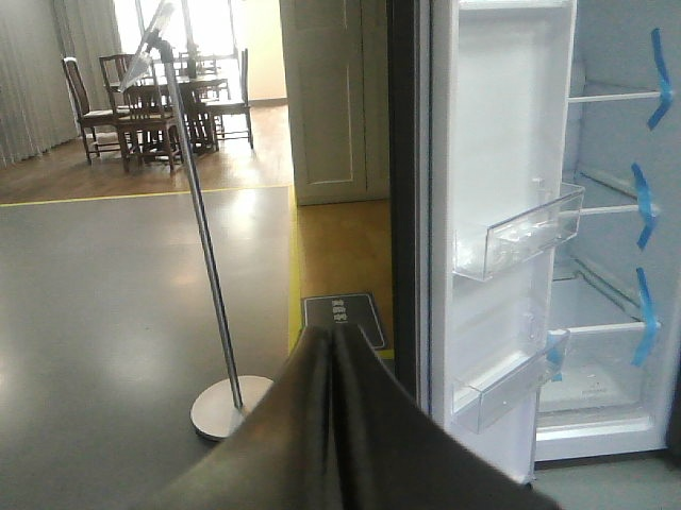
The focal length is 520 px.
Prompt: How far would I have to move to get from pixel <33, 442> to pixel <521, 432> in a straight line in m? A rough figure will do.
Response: 1.3 metres

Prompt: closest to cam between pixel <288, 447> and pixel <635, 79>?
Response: pixel <288, 447>

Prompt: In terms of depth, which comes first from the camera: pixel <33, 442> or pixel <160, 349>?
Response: pixel <33, 442>

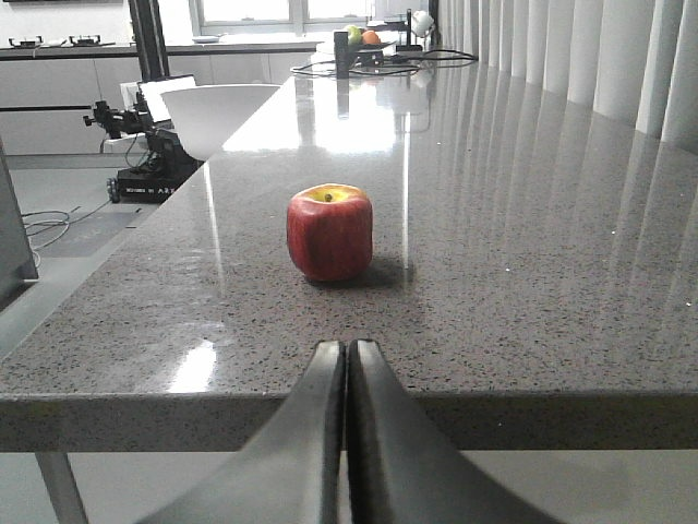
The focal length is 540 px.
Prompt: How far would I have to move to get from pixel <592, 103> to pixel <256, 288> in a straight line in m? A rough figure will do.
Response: 1.0 metres

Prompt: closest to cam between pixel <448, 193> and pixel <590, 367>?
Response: pixel <590, 367>

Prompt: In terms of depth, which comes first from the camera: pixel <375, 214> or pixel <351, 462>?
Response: pixel <351, 462>

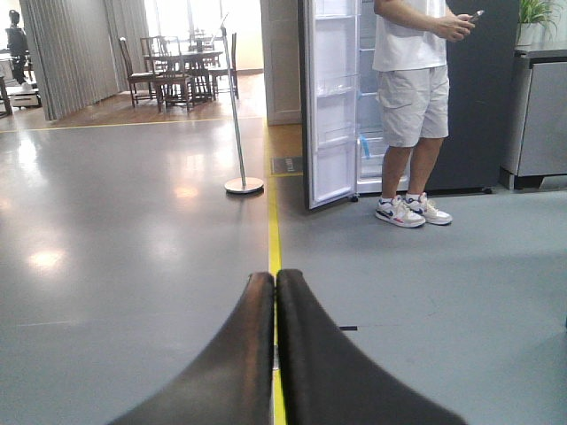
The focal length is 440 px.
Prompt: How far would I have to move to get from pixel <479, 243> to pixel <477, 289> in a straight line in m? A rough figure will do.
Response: 0.4 metres

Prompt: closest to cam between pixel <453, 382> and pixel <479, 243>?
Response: pixel <453, 382>

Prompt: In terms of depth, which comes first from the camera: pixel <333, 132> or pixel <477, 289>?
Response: pixel <477, 289>

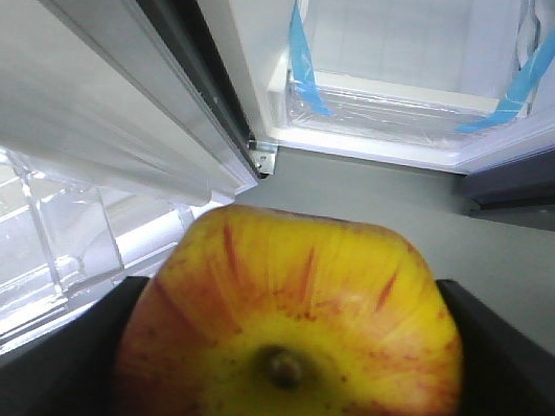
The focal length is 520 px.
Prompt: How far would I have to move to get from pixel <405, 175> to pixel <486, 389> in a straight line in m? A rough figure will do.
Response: 0.9 metres

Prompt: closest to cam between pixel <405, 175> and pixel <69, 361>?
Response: pixel <69, 361>

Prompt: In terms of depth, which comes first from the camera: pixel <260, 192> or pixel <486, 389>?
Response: pixel <486, 389>

